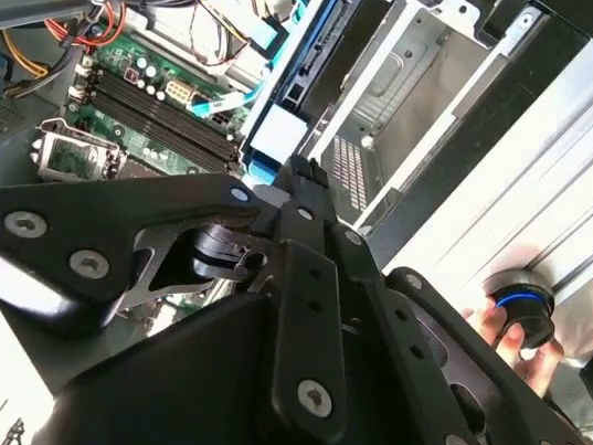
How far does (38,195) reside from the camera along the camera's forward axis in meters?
0.078

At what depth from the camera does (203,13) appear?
33.4 cm

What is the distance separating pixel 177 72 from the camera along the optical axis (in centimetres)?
34.9

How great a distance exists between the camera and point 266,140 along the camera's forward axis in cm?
22.7

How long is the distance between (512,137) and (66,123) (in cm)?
38.4

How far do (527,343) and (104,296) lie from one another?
0.449 m

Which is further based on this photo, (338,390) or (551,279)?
(551,279)

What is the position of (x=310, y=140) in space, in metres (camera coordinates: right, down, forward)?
(0.007, -0.043, 0.229)

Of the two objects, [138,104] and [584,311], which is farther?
[584,311]

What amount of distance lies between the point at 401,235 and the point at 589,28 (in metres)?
0.117

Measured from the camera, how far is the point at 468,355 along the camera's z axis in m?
0.107

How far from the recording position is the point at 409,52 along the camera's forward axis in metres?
0.342

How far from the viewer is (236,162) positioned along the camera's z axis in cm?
37.1

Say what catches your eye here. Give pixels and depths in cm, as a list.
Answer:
- disk (307, 59): 21.0 cm

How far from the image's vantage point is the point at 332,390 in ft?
0.228

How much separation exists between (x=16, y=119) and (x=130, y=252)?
337mm

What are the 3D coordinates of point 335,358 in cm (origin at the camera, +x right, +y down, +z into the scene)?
(0.7, 2.3, 7.6)

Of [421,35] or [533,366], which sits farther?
[533,366]
